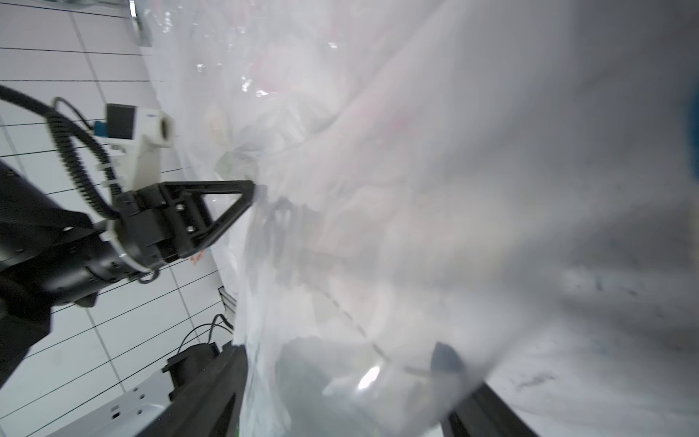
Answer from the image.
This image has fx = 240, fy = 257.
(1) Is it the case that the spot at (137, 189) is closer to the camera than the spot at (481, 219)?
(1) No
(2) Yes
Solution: 1
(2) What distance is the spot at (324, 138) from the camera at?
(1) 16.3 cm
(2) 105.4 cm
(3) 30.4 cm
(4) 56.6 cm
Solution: 1
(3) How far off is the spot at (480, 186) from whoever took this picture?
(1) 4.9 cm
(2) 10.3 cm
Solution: 2
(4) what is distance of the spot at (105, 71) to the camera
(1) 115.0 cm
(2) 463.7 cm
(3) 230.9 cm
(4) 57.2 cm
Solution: 4
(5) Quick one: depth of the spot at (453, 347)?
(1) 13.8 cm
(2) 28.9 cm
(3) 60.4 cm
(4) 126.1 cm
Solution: 1
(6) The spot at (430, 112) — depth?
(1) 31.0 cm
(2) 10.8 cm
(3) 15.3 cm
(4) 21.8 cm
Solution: 2
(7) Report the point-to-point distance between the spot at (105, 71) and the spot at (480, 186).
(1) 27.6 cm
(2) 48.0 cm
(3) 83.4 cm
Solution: 3
